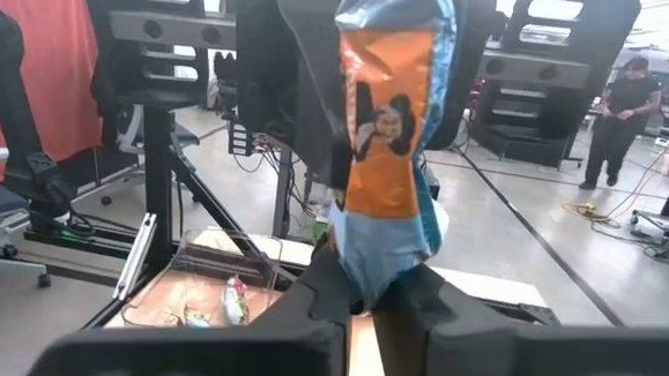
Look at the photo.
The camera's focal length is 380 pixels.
please estimate depth for the spot at (646, 247)
I need it in m. Tell me briefly.
Answer:
Somewhere near 3.508 metres.
please estimate depth for the spot at (166, 15)
I need it in m. Tell me briefly.
Answer:
Somewhere near 0.133 metres.
please estimate depth for the spot at (157, 239)
I need it in m. Tell me briefly.
Answer:
Somewhere near 0.672 metres.
please estimate depth for the spot at (376, 29)
I need it in m. Tell me briefly.
Answer:
Somewhere near 0.064 metres.
please estimate depth for the spot at (477, 15)
I need it in m. Tell me briefly.
Answer:
Somewhere near 0.113 metres.
please estimate depth for the spot at (347, 152)
I need it in m. Tell me briefly.
Answer:
Somewhere near 0.075 metres.
How far is the spot at (202, 7) from where the picture was taken (m)? Tell me briefly.
Answer:
About 0.137 metres from the camera.
